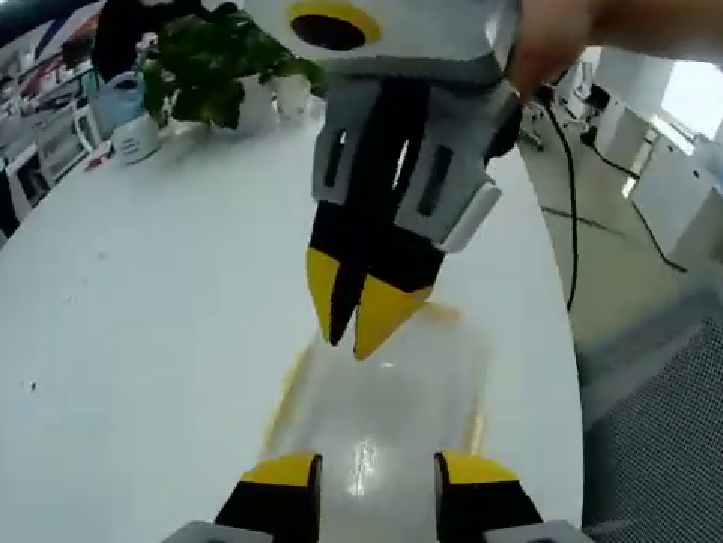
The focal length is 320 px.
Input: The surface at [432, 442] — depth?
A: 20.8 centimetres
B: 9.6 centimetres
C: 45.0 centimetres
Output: A
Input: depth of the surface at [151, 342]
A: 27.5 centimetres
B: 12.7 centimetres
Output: A
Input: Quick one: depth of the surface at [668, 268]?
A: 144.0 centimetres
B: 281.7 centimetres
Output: A
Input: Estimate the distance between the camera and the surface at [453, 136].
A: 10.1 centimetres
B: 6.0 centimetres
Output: A
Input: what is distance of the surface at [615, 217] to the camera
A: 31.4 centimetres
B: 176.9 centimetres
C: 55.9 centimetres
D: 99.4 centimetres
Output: B
